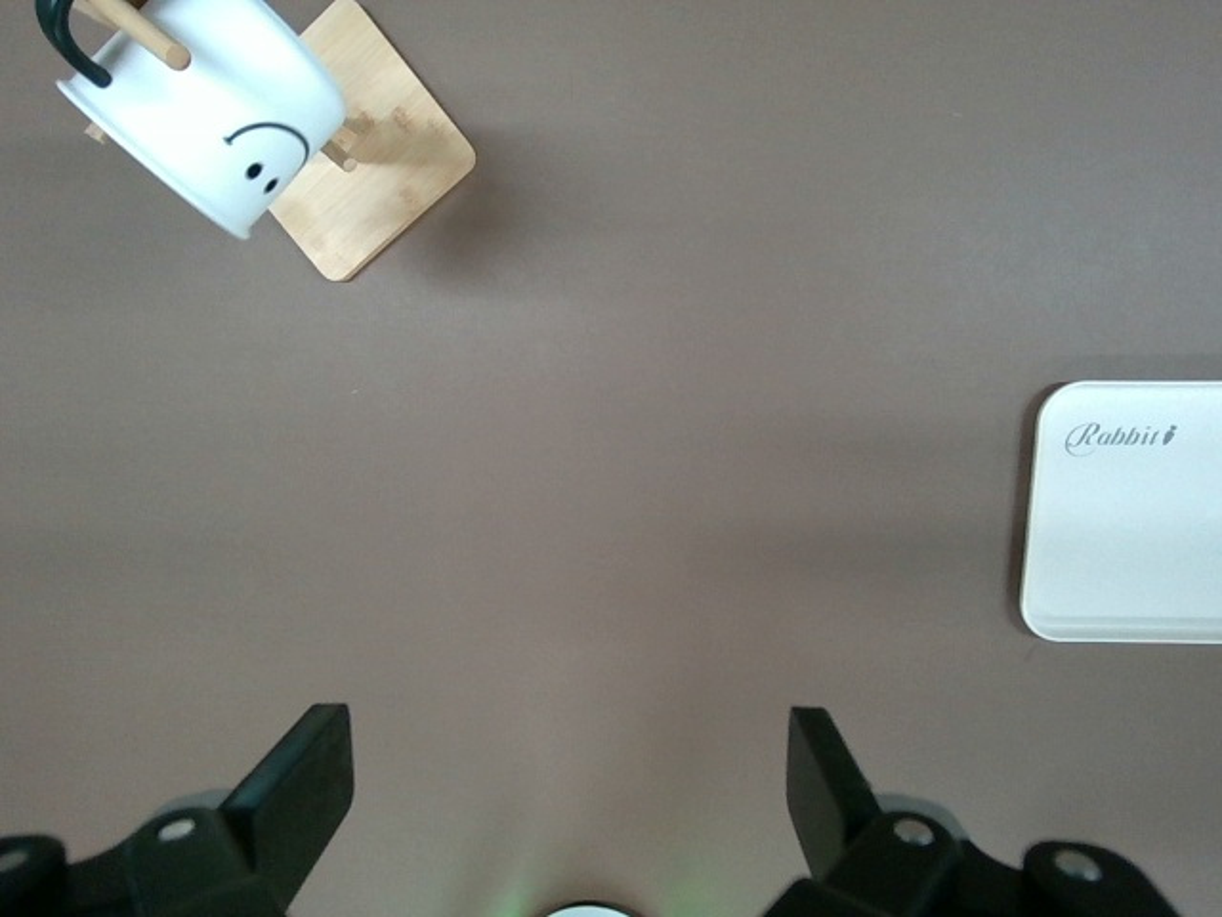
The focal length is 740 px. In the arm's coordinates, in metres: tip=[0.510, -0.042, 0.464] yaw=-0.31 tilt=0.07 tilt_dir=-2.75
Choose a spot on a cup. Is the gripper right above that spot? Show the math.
Cup: at (231, 125)
Spot straight below the gripper: (634, 466)
Error right in the picture: about -0.167 m
Error up in the picture: about 0.193 m
Picture right, in the arm's axes = (cos(yaw), sin(yaw)) = (cos(-0.31), sin(-0.31)) = (0.952, -0.305)
Picture up, in the arm's axes = (-sin(yaw), cos(yaw)) = (0.305, 0.952)
Move = error right * picture right + error up * picture up = -0.167 * (0.952, -0.305) + 0.193 * (0.305, 0.952) = (-0.100, 0.235) m
Goal = tip + move = (0.510, -0.042) + (-0.100, 0.235) = (0.410, 0.193) m
Distance to move = sqrt((-0.100)^2 + 0.235^2) = 0.255 m
Lined up (within 0.02 m)? 0.255 >= 0.02, so no
